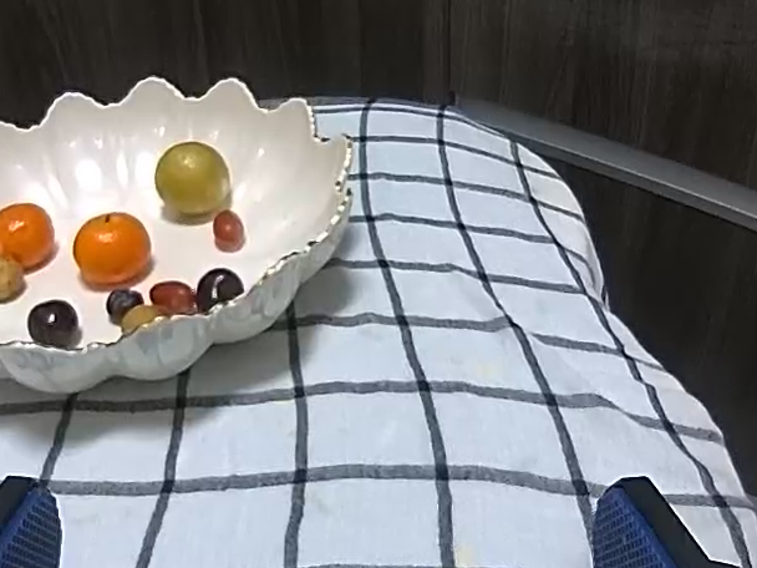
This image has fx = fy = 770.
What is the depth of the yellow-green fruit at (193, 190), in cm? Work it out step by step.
Actual size ≈ 4.8 cm
Endpoints: (193, 142), (193, 218)
Size in pixels = 218 − 142 = 76 px
Depth = focal length × actual size / size in pixels = 770 × 4.8 / 76 = 48.6 cm
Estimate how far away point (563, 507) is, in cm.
29.8
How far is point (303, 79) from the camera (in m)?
0.90
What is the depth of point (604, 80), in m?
0.64
